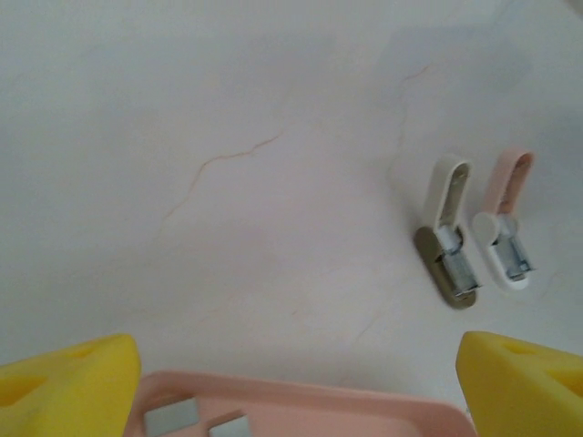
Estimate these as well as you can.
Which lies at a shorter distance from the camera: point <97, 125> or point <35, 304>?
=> point <35, 304>
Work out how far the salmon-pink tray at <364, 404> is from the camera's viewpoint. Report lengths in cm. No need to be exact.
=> 22cm
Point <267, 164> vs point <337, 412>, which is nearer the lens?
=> point <337, 412>
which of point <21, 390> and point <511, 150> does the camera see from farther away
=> point <511, 150>
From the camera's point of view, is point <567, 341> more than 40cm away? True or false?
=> false
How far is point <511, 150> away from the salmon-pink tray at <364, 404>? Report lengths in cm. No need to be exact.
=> 22cm
